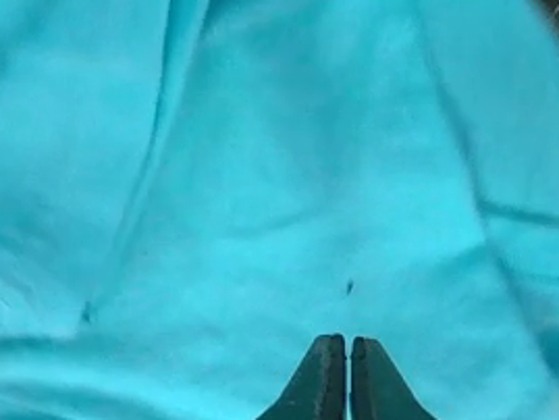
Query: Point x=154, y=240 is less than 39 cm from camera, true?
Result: yes
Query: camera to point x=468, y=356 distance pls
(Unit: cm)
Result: 21.0 cm
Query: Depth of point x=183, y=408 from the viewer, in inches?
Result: 8.3 in
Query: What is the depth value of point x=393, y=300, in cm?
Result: 21.0 cm
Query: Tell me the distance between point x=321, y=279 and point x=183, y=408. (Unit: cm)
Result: 4.9 cm
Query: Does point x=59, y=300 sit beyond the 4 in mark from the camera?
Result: yes
